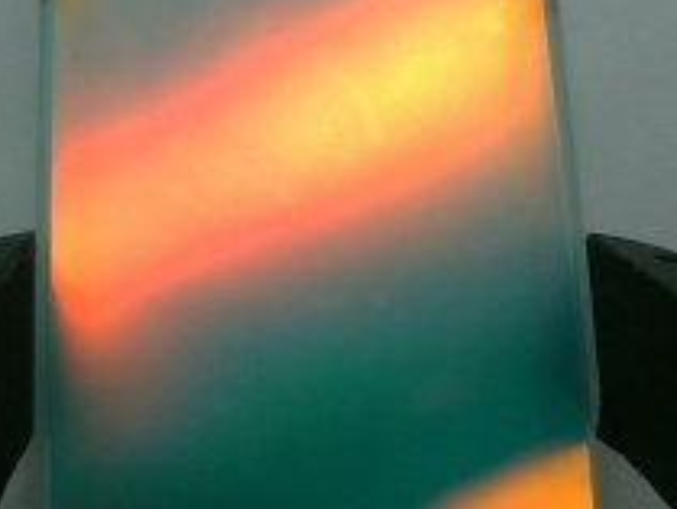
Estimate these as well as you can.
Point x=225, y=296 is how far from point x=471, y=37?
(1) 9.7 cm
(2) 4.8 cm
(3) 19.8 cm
(2) 4.8 cm
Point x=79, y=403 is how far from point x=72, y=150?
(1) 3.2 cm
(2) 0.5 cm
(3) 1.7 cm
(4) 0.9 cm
(1) 3.2 cm
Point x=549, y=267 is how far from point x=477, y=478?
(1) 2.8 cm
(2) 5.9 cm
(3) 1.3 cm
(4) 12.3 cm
(1) 2.8 cm
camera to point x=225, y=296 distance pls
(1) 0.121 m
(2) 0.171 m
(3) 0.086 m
(3) 0.086 m
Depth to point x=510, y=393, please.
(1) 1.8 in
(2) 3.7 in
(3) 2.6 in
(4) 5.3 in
(2) 3.7 in
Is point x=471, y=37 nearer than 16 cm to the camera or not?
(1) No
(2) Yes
(2) Yes
